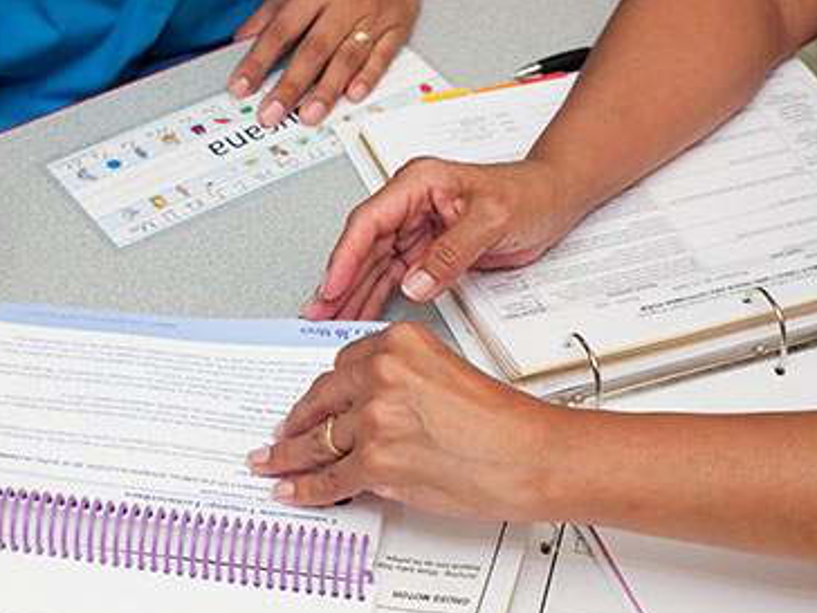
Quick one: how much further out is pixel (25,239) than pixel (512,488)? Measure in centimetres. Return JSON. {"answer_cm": 16.6}
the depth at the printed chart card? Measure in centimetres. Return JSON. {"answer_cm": 93.0}
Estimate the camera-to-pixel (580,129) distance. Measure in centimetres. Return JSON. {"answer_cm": 87.6}
